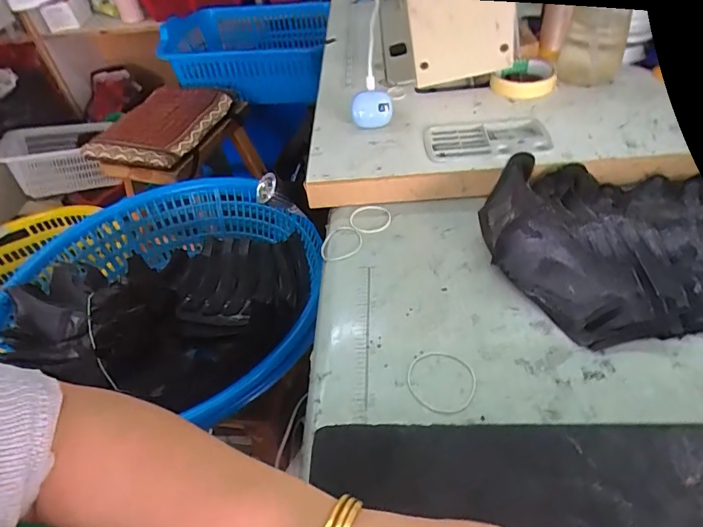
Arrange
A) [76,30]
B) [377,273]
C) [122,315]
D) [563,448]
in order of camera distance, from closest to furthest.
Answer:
1. [563,448]
2. [377,273]
3. [122,315]
4. [76,30]

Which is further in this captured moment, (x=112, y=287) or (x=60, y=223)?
(x=60, y=223)

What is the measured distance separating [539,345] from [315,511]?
0.858 feet

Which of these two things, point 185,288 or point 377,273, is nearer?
point 377,273

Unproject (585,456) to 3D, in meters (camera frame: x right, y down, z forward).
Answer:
(0.153, 0.126, 0.304)

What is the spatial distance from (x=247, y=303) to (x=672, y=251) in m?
0.583

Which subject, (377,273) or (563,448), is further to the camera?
(377,273)

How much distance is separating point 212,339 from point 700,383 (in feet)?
2.011

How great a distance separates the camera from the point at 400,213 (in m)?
0.543

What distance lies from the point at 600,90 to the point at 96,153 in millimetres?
1075

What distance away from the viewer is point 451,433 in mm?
321

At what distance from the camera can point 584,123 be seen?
56.8 centimetres

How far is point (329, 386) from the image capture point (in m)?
0.392

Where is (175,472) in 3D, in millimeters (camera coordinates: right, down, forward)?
(-90, 107, 236)

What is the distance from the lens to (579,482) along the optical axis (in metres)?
0.291

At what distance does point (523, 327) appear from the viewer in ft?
1.369

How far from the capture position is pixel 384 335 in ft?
1.386

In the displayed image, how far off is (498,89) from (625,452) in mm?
497

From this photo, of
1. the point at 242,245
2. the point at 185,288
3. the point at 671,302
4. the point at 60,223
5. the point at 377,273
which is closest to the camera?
the point at 671,302

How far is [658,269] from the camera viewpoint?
41.4 cm

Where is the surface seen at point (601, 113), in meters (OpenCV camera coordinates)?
(0.310, -0.186, 0.575)

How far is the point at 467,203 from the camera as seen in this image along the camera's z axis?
538 millimetres

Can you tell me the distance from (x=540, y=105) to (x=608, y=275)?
1.039ft
